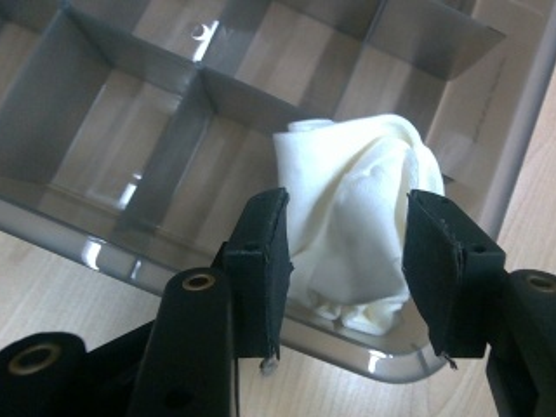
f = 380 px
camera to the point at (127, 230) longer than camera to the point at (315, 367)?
no

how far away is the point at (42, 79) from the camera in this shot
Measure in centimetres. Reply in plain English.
I'd say 16.6 cm.

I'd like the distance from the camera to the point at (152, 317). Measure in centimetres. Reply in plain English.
Roughly 19.3 cm.

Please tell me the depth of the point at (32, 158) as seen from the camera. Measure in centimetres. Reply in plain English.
18.2 cm or so.

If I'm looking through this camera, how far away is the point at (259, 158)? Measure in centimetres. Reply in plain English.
Somewhere near 20.1 cm.

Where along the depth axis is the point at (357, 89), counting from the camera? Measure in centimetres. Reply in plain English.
It's roughly 20.6 cm from the lens.

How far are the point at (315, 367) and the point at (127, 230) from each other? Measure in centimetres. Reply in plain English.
It comes to 11.3 cm.

